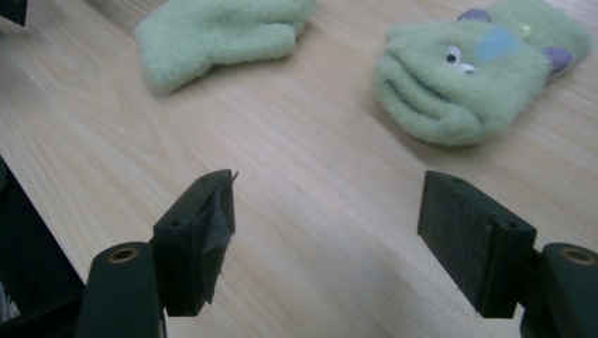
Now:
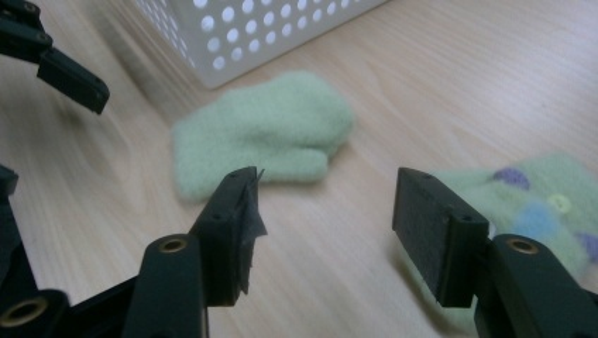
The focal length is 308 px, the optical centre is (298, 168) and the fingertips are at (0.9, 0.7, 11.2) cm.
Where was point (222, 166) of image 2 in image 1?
[190, 49]
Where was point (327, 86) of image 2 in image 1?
out of view
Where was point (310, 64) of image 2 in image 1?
out of view
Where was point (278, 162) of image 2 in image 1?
[246, 40]
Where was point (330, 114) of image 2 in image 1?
out of view
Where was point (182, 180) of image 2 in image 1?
[152, 67]
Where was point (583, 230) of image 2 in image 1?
[544, 46]
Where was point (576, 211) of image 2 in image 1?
[536, 34]
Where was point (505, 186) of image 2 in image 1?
[468, 22]
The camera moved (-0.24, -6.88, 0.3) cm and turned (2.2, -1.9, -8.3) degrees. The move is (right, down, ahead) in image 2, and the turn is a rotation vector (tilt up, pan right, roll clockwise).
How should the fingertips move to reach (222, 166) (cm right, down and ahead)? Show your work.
Same point in image 1: (190, 49)
Lens distortion: small
With the camera's turn undone = (190, 49) rotated by (-2.2, 1.9, 8.3) degrees = (220, 50)
Disparity in y = 50 − 166 = -116 px
Pixels from centre = 50 − 168 = -118 px
Depth = (focal length × move down − pixels from centre × move ahead) ÷ disparity = (308 × (-6.88) − (-118) × 0.3) ÷ (-116) = (-2119.04 − (-35.4)) ÷ (-116) = -2083.64 ÷ (-116) = 18.0 cm
Right of the camera = (x − centre x) × depth ÷ focal length = (222 − 298) × 18.0 ÷ 308 = -4.4 cm
Down from the camera = (y − centre y) × depth ÷ focal length = (166 − 168) × 18.0 ÷ 308 = -0.1 cm
Offset = (right, down, depth) − fingertips = (-4.4, -0.1, 18.0) − (0.9, 0.7, 11.2) = (-5.3, -0.8, 6.8) cm
Between the fingers? no
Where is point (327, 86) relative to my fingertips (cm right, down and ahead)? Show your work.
Same point in image 1: out of view, so can't triangulate
Depth by eye ≈ 19.6 cm
Right of the camera = (x − centre x) × depth ÷ focal length = (327 − 298) × 19.6 ÷ 308 = 1.8 cm
Down from the camera = (y − centre y) × depth ÷ focal length = (86 − 168) × 19.6 ÷ 308 = -5.2 cm
Offset = (right, down, depth) − fingertips = (1.8, -5.2, 19.6) − (0.9, 0.7, 11.2) = (0.9, -5.9, 8.4) cm
Between the fingers? no
